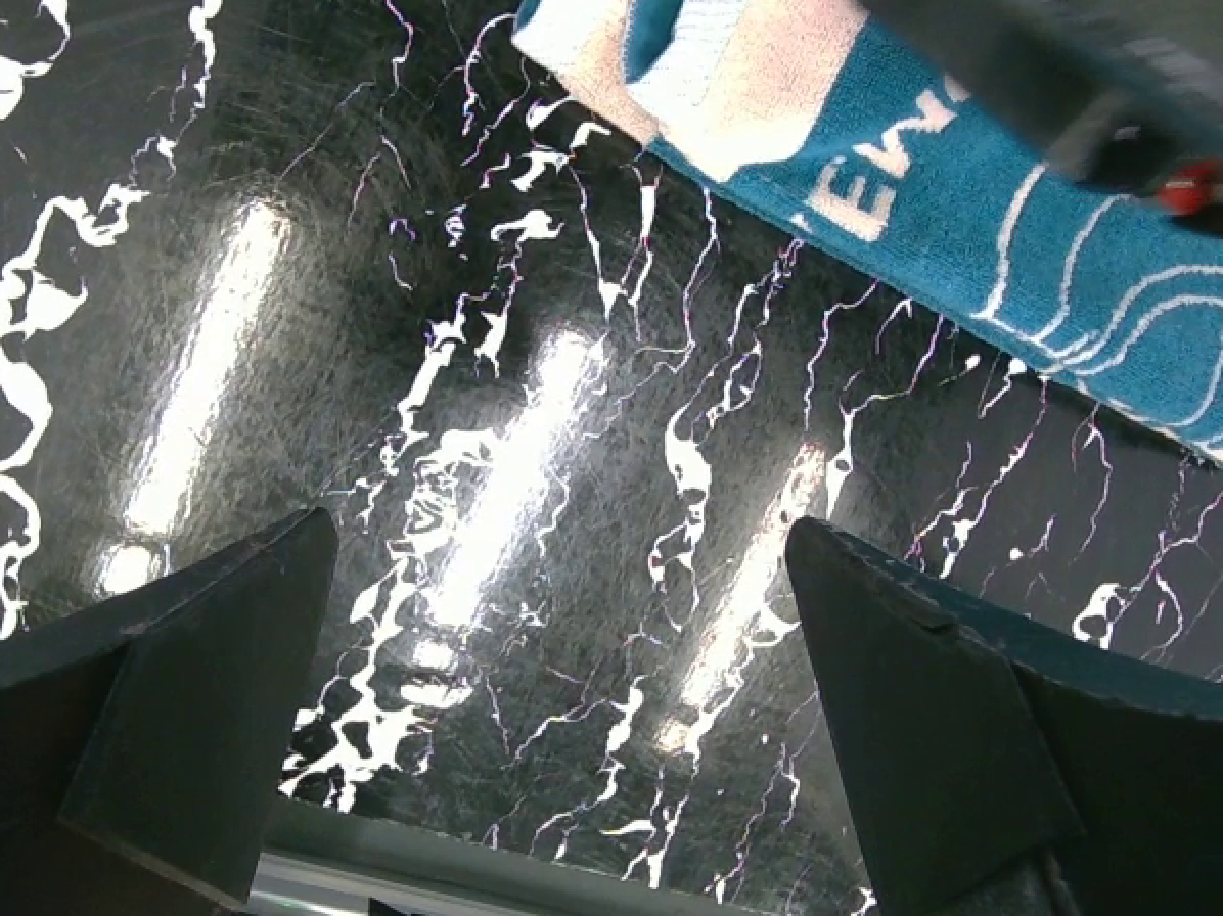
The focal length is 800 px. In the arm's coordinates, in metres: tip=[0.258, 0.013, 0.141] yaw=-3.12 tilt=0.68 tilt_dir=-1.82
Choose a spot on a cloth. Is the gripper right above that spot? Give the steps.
Cloth: at (743, 39)
Spot straight below the gripper: (482, 408)
Error right in the image ≈ 0.073 m
Error up in the image ≈ 0.114 m
Image right, in the arm's axes = (cos(yaw), sin(yaw)) = (cos(-3.12), sin(-3.12)) = (-1.000, -0.022)
Image up, in the arm's axes = (-sin(yaw), cos(yaw)) = (0.022, -1.000)
Move = error right × image right + error up × image up = 0.073 × (-1.000, -0.022) + 0.114 × (0.022, -1.000) = (-0.070, -0.116) m
Target = tip + move = (0.258, 0.013) + (-0.070, -0.116) = (0.188, -0.103) m
Length of the move = √((-0.070)² + (-0.116)²) = 0.135 m
Lined up (within 0.02 m)? 0.135 ≥ 0.02, so no
